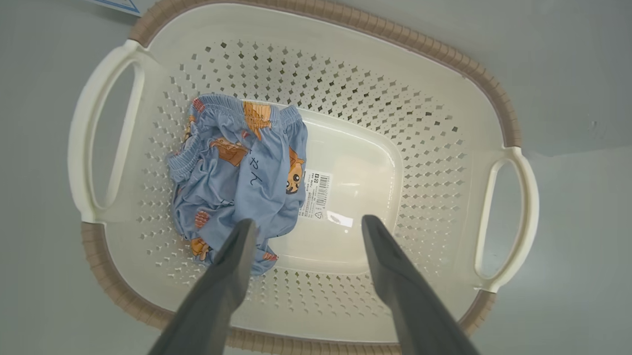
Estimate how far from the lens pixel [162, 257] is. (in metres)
Roughly 0.206 m.
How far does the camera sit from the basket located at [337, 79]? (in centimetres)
26.4 cm or so.
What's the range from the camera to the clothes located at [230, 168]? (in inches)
Estimated at 10.5 in.
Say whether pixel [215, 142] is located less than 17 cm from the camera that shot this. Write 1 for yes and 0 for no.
0
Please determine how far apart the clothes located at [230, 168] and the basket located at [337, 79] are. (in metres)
Straight line: 0.134 m.
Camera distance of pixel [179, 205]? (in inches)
The camera is 10.0 in from pixel [179, 205].
